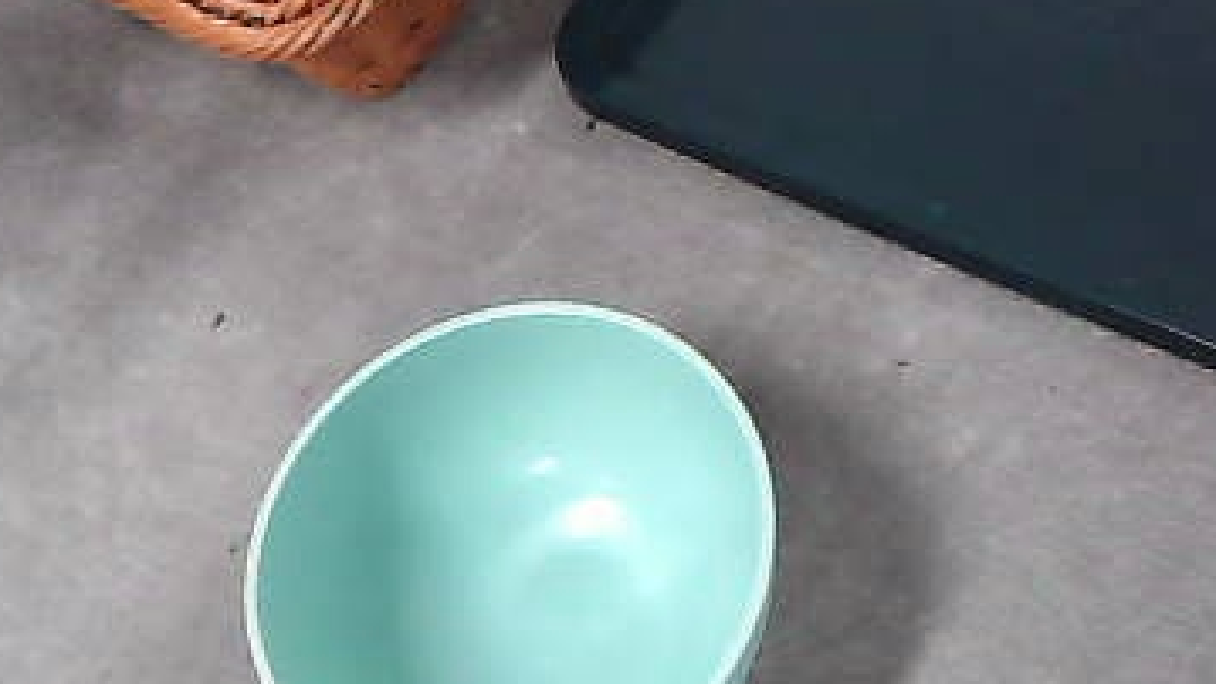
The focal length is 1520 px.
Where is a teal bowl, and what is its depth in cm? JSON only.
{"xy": [513, 543], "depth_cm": 37.5}
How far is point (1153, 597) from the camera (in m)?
0.33
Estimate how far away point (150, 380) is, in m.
0.46
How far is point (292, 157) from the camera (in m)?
0.47
